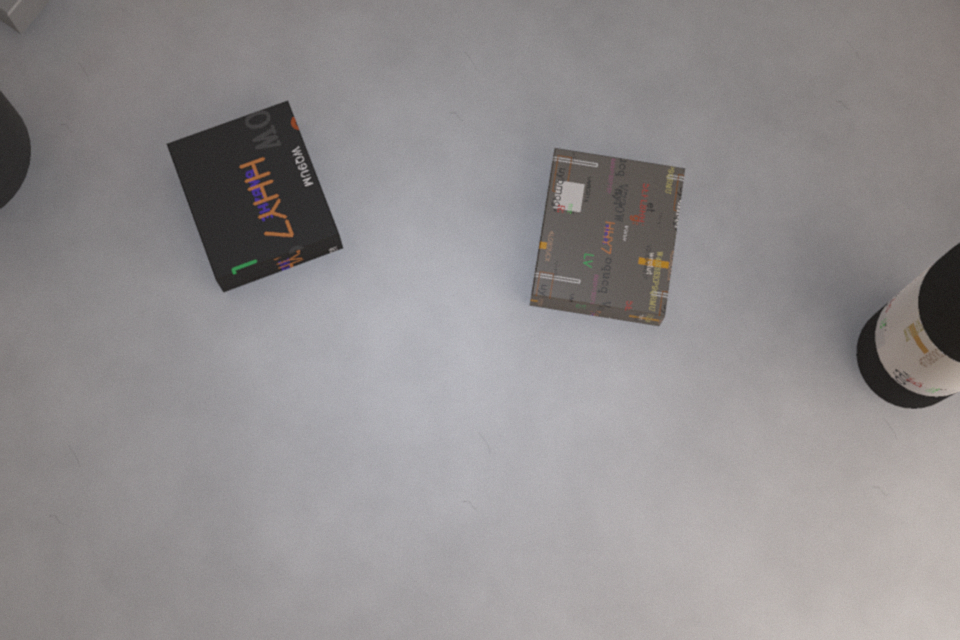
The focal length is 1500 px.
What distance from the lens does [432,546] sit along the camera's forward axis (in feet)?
2.640

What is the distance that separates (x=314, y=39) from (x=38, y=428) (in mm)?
270

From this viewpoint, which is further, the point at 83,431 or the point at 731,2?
the point at 731,2

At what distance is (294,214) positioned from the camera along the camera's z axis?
81.6 cm

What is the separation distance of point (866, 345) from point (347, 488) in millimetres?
291

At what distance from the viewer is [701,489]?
81.4cm

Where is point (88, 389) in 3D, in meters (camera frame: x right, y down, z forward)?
(-0.214, 0.038, 0.822)

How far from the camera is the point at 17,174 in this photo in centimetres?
83.6

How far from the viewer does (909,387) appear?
0.783 m

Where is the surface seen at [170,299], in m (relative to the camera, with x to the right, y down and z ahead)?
(-0.172, -0.011, 0.834)

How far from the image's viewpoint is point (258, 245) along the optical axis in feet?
2.664

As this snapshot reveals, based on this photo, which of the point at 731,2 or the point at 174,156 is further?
the point at 731,2

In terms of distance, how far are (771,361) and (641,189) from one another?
119 mm

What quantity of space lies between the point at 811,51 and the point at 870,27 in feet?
0.126

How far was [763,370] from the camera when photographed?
2.720 ft

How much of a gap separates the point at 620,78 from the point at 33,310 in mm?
356

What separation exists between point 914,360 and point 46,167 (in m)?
0.485

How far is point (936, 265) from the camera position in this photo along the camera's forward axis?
2.317 feet

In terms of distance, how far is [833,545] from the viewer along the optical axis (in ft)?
2.650

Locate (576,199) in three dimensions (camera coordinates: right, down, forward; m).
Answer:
(0.053, -0.066, 0.823)
